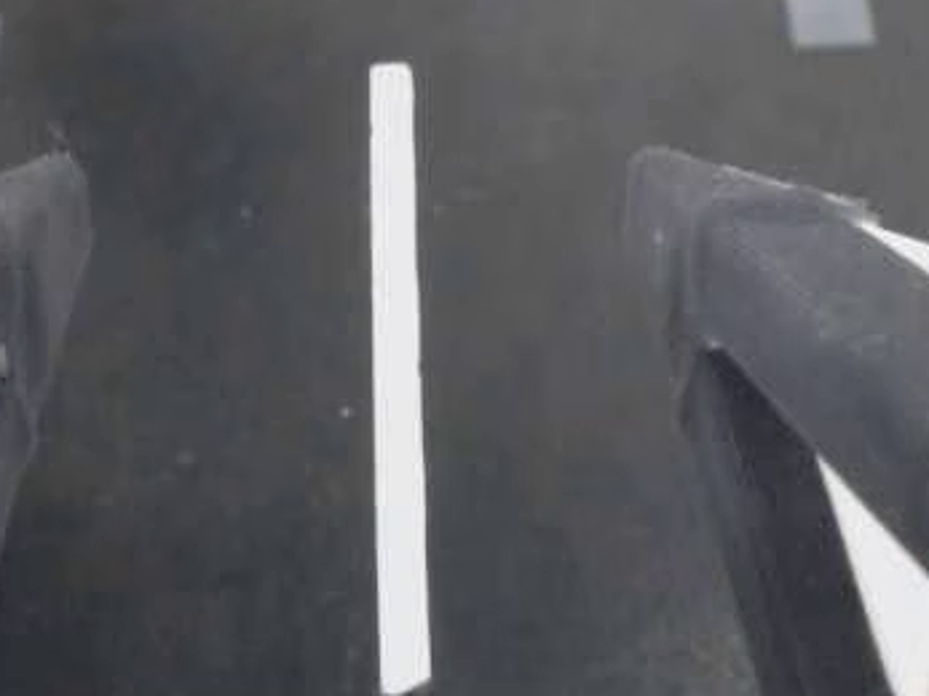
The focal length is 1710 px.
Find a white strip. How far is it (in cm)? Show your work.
Location: (392, 365)
Opposite edges: (388, 62), (405, 691)
Apparent size = sqrt((405 - 388)^2 + (691 - 62)^2) = 629 px
Actual size: about 14.7 cm
Distance = focal length * actual size / apparent size = 1710 * 14.7 / 629 = 40.0 cm
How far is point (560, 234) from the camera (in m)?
0.389
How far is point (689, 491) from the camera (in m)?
0.357
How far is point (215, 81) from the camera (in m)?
0.414
